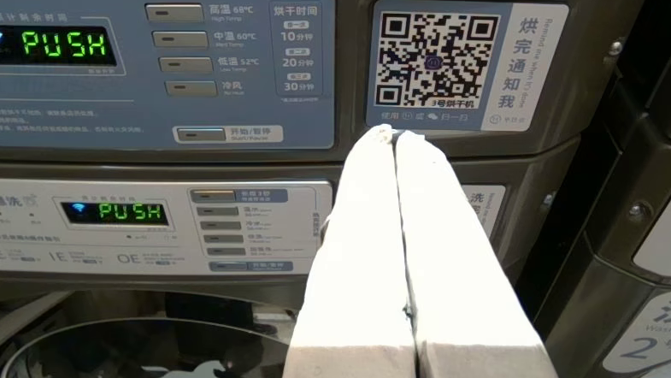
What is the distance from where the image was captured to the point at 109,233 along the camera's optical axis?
40.6 centimetres

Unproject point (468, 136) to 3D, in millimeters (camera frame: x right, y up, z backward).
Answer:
(83, 33, -347)

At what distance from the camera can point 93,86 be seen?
1.011 feet

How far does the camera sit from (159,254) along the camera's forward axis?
0.42m

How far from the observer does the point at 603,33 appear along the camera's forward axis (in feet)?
1.01

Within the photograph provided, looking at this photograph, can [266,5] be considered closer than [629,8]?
Yes

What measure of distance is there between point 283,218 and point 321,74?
0.12 m

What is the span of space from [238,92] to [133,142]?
76 millimetres

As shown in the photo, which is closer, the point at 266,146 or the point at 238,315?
the point at 266,146

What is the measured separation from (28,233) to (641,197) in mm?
451

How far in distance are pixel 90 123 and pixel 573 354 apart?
1.636 feet

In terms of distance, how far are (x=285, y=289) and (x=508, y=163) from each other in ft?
0.67

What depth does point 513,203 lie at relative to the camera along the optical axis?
39.9cm

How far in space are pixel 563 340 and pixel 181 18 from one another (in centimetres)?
48.4

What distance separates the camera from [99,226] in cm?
40.0

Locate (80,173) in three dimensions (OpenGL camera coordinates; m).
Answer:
(-0.162, 0.010, -0.361)

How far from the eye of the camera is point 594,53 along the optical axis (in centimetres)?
31.5

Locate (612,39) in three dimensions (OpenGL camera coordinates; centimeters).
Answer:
(15.7, 8.5, -31.6)

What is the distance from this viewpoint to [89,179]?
1.204 ft

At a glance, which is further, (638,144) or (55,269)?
(55,269)

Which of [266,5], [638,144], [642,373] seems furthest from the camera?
[642,373]

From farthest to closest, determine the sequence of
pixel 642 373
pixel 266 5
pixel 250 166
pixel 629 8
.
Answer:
pixel 642 373, pixel 250 166, pixel 629 8, pixel 266 5

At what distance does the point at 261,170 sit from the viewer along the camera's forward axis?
1.172 ft
